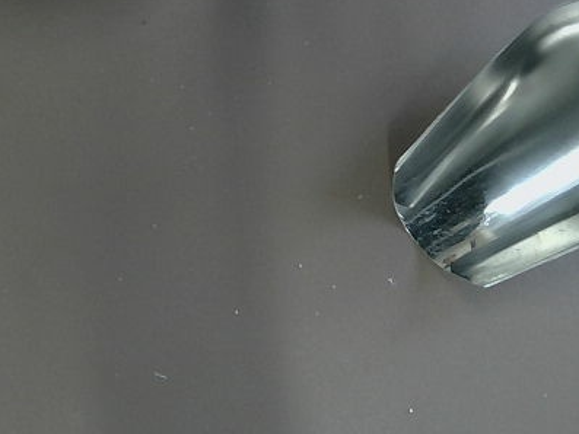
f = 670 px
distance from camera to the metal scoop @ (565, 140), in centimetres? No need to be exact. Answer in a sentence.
Along the camera's viewing axis, the metal scoop @ (565, 140) is 29 cm out.
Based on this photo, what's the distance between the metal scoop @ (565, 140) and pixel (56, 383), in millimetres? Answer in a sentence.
The distance separating the metal scoop @ (565, 140) and pixel (56, 383) is roughly 263 mm.
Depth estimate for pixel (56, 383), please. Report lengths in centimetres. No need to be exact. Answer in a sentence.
From where the picture was taken, pixel (56, 383) is about 34 cm away.
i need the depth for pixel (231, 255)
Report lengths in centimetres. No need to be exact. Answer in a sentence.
The z-distance from the camera to pixel (231, 255) is 33 cm.
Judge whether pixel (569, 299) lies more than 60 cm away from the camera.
No.
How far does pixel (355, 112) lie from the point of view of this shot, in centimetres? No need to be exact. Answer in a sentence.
Pixel (355, 112) appears at a camera distance of 32 cm.
